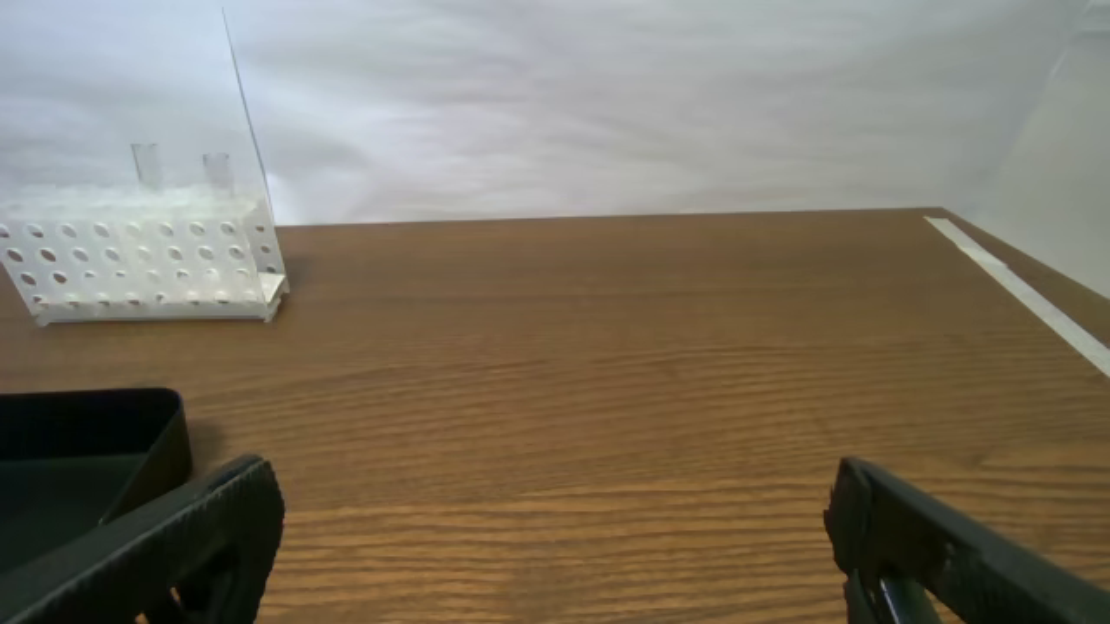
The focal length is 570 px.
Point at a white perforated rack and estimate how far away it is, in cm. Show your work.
Location: (122, 253)
Endpoints: (142, 190), (144, 318)
Size in the image = sqrt((144 - 142)^2 + (318 - 190)^2) = 128 px
Real size: about 9.8 cm
Depth = focal length * real size / size in the image = 570 * 9.8 / 128 = 43.6 cm
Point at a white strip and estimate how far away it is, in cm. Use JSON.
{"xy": [1012, 279], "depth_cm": 53.9}
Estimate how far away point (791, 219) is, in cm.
64.7
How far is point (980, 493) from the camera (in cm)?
31.9
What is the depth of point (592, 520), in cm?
29.9
